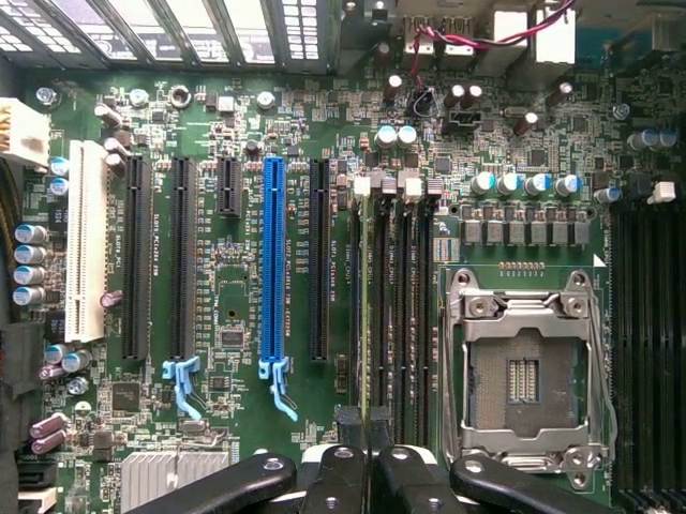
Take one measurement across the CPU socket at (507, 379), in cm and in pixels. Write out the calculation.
Actual size ≈ 7.6 cm
Edge pixels: (443, 379), (606, 379)
Size in the image = 606 − 443 = 163 px
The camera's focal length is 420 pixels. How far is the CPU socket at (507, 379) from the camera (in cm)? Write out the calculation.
Depth = focal length × actual size ÷ size in the image = 420 × 7.6 ÷ 163 = 19.6 cm
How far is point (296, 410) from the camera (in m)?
0.19
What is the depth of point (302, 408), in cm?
19.3
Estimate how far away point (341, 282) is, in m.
0.20
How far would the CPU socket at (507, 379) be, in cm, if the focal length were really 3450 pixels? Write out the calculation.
Depth = focal length × actual size ÷ size in the image = 3450 × 7.6 ÷ 163 = 160.9 cm
